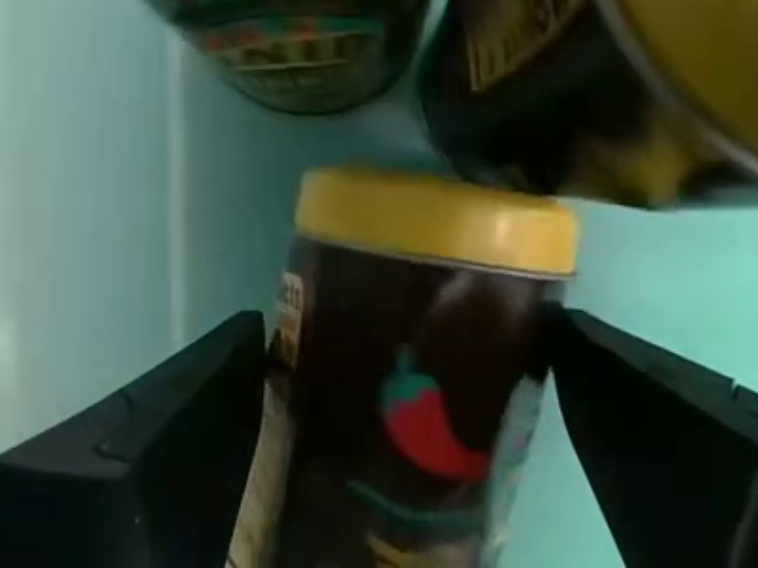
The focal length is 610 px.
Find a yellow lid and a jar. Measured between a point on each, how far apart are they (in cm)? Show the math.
Yellow lid: pixel (380, 211), depth ≈ 8.4 cm
Jar: pixel (431, 260), depth ≈ 8.2 cm
Gap across the image ≈ 0.9 cm
Depth gap = 8.4 − 8.2 = 0.2 cm
Distance = √(gap across the image² + depth gap²) = √(0.9² + 0.2²) = 0.9 cm
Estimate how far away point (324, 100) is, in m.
0.116
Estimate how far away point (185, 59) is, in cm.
13.6
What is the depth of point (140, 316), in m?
0.138
